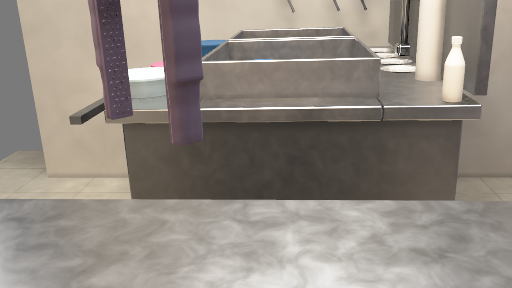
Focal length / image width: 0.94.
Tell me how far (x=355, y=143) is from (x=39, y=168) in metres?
2.946

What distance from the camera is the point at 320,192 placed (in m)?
1.651

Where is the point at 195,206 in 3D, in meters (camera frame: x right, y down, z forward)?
(-0.106, 0.109, 0.845)

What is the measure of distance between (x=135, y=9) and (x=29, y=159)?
1.690 m

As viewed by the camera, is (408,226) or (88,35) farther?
(88,35)

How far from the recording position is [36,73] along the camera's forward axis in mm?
3306

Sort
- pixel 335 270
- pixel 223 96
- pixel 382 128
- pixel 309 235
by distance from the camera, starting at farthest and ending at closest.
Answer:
pixel 223 96 → pixel 382 128 → pixel 309 235 → pixel 335 270

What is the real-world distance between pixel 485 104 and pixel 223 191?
2.178 metres

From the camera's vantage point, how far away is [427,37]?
5.955 ft

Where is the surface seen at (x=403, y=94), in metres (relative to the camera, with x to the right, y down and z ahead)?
(0.503, -0.169, 1.649)

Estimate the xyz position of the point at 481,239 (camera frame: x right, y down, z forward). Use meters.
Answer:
(0.328, 0.139, 0.703)

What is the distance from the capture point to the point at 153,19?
10.259 feet

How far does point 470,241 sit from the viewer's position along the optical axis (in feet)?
2.291

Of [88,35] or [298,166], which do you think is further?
[88,35]

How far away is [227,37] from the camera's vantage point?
3.121 m

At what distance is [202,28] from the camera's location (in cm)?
311.8

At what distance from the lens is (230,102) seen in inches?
63.92

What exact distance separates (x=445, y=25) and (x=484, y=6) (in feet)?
1.221

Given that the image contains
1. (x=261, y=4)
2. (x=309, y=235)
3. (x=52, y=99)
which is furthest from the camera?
(x=52, y=99)

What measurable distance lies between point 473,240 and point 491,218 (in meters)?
0.088

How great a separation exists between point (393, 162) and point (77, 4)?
7.979 ft

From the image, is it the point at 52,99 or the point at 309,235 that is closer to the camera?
the point at 309,235

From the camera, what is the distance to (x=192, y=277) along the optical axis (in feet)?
2.082
